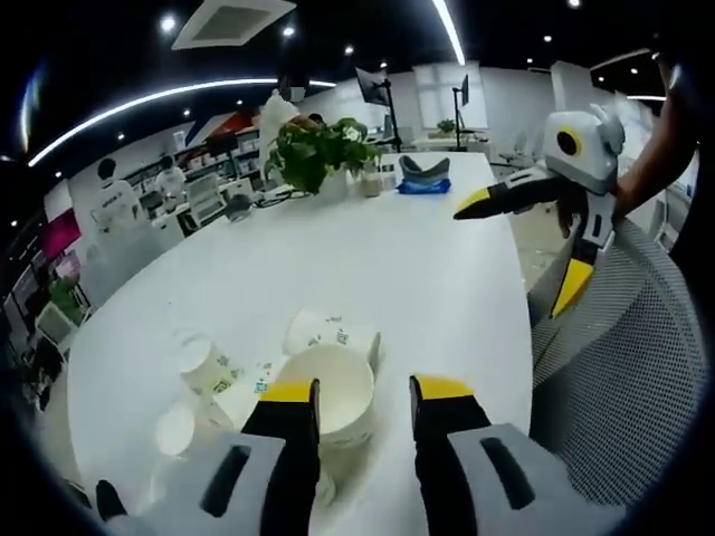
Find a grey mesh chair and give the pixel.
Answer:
(626, 369)

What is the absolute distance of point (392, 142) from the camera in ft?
6.511

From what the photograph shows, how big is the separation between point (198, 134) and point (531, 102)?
7.507 m

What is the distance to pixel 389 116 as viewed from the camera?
6.251 ft

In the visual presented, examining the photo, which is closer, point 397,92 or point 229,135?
point 229,135

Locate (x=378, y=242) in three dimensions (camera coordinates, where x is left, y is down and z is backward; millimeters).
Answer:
(-31, -50, -481)

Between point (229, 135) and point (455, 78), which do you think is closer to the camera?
point (229, 135)

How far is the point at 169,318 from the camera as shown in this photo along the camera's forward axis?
366 mm

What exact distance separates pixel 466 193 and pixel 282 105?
1331 mm

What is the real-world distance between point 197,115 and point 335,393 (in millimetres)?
6262

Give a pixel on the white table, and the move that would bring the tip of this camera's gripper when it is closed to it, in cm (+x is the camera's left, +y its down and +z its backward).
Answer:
(437, 279), offset (-11.6, -3.2, -22.5)

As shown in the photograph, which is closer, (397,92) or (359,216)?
(359,216)

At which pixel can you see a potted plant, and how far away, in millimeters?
[317,151], 649 millimeters

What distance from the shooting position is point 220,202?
2.540m

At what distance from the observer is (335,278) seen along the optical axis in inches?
15.61

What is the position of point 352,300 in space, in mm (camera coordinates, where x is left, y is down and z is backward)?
(16, 49, -342)

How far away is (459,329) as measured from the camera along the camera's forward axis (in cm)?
26.1

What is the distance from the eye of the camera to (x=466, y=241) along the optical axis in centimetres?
42.9

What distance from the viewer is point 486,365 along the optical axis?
211mm

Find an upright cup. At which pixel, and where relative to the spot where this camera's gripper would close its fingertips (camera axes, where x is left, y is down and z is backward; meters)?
[332,389], offset (0.019, 0.033, -0.022)

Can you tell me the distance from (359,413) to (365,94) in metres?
2.181
